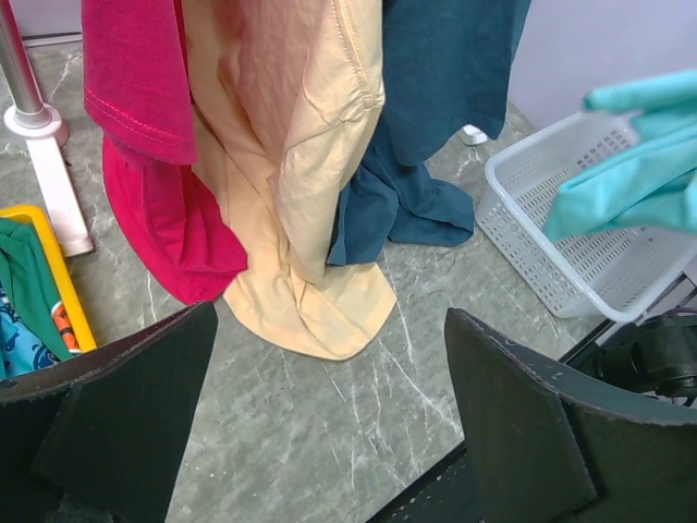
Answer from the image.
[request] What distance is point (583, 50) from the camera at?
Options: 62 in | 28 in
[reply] 28 in
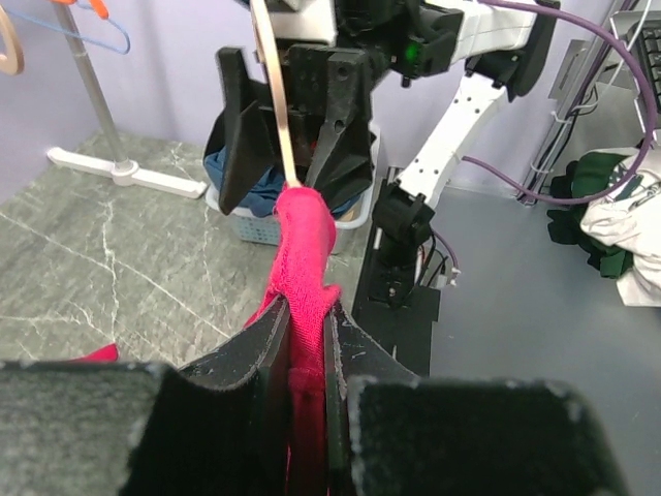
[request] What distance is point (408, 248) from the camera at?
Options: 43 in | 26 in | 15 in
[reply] 26 in
